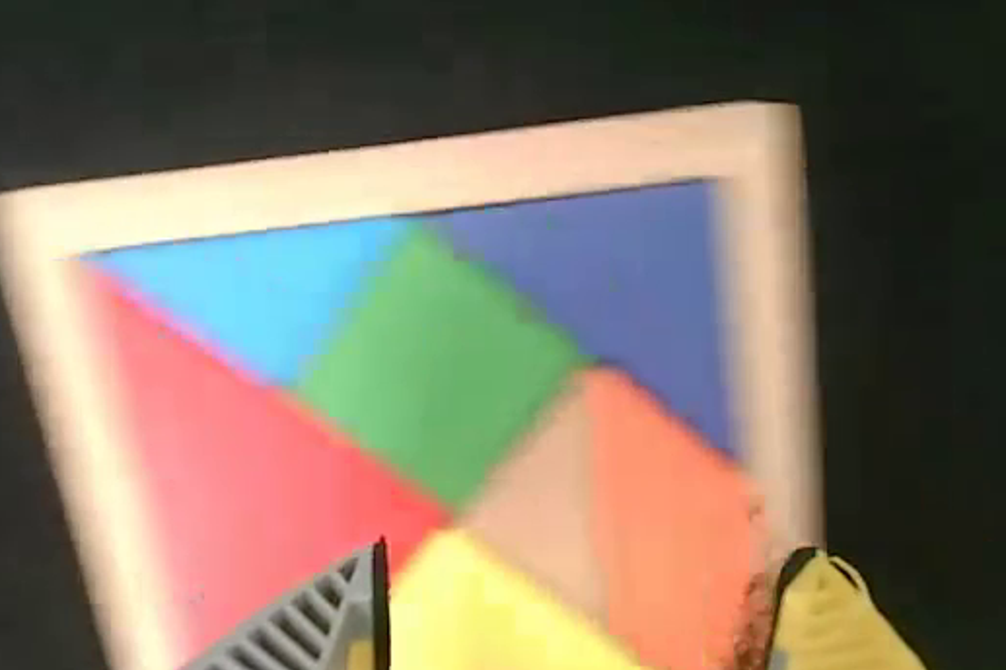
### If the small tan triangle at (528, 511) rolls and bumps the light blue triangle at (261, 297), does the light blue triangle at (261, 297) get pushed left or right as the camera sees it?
left

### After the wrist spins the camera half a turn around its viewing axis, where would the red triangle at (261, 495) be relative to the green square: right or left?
right

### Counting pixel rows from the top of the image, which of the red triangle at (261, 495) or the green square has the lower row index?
the green square

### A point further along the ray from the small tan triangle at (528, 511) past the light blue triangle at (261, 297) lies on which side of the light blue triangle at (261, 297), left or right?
left

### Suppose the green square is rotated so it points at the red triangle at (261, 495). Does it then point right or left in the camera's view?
left

